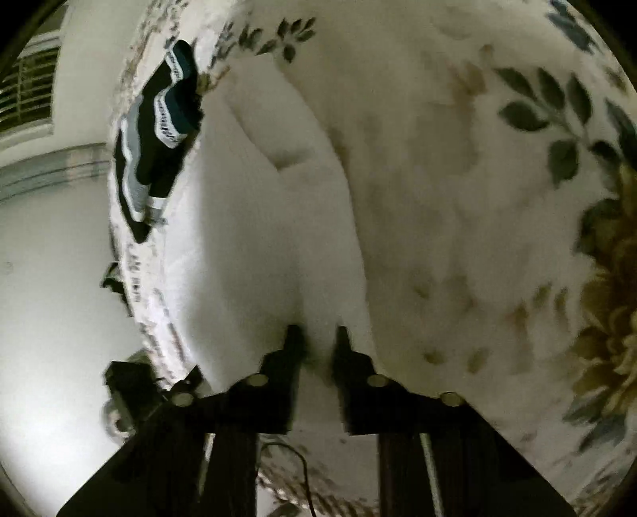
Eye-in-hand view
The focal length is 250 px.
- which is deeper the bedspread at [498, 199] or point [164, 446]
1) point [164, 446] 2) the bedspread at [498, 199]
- 2)
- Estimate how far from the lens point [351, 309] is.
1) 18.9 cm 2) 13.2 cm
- 2)
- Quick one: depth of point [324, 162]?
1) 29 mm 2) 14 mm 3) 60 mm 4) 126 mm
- 4)
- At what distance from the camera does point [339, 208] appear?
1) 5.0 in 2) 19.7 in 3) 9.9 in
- 1)
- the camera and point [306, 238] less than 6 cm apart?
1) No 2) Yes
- 1)
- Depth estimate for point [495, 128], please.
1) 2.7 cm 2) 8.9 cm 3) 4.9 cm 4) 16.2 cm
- 2)
